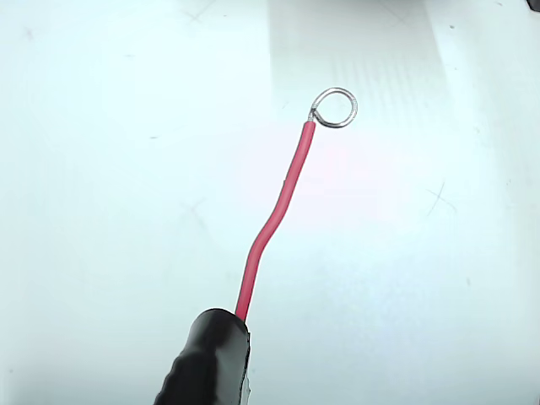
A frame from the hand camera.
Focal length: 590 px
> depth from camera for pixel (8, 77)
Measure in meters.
Estimated at 0.288 m.
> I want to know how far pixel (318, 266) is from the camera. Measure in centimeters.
Roughly 24.1 cm from the viewpoint.
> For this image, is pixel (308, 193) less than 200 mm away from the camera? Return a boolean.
False
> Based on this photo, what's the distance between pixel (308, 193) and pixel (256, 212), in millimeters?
Somewhere around 24 mm.
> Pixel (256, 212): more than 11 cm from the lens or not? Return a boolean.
True
